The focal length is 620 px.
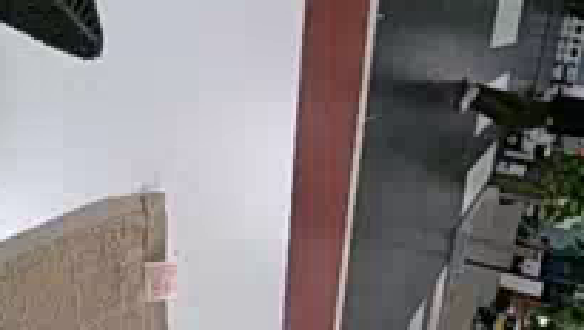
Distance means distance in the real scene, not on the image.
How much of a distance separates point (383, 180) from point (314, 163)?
3.548 ft

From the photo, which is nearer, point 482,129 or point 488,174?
point 482,129

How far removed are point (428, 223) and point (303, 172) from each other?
280.2cm

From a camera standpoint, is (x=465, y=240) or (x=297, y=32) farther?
(x=465, y=240)

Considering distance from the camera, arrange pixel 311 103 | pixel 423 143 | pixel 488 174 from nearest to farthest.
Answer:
1. pixel 311 103
2. pixel 423 143
3. pixel 488 174

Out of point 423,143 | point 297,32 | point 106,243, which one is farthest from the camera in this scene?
point 423,143

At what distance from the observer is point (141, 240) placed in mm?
368

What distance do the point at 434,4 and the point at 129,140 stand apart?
3868 mm

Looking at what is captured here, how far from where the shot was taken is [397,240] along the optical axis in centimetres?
429.8

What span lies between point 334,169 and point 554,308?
972.5cm

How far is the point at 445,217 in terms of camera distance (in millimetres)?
5765

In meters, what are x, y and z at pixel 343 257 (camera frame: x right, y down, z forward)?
(0.285, 0.507, 3.333)

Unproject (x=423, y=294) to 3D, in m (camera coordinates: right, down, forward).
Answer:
(1.214, 1.198, 5.548)

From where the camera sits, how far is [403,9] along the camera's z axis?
3.43 m

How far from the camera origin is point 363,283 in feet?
12.24

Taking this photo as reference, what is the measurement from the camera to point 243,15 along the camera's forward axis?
1.403 ft

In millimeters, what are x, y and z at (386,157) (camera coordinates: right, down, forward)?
(569, -39, 3680)

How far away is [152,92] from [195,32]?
51mm

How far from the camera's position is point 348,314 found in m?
3.62

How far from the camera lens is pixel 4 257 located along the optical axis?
285 mm

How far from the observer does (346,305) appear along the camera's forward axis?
3.56 m

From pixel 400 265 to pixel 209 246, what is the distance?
4212mm

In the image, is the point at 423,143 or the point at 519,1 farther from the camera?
the point at 519,1
